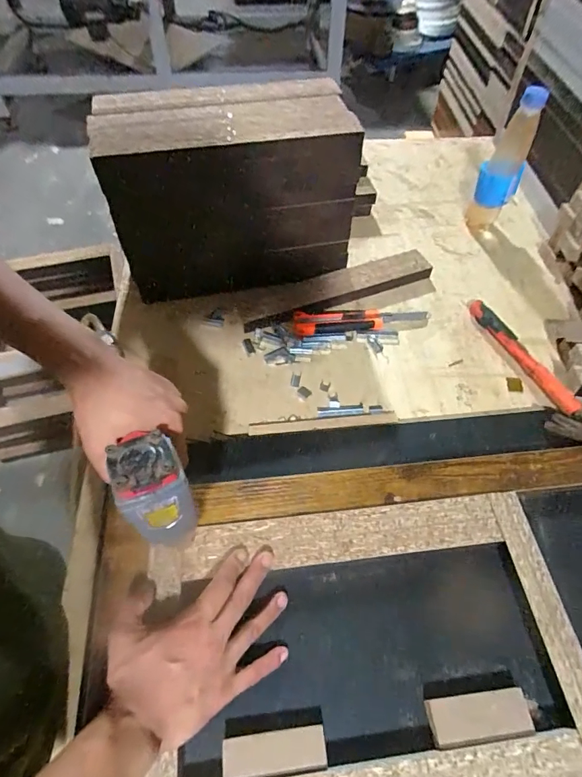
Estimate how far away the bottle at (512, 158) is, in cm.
67.5
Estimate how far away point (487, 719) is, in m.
0.341
